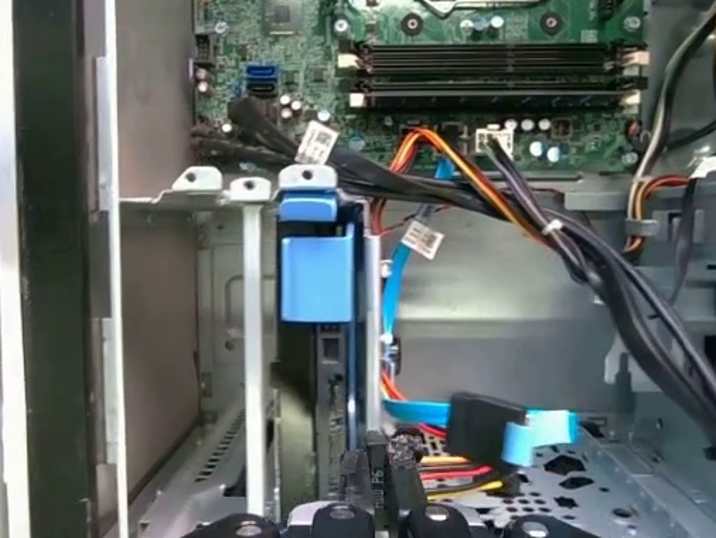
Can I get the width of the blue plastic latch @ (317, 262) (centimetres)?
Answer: 2.2 centimeters
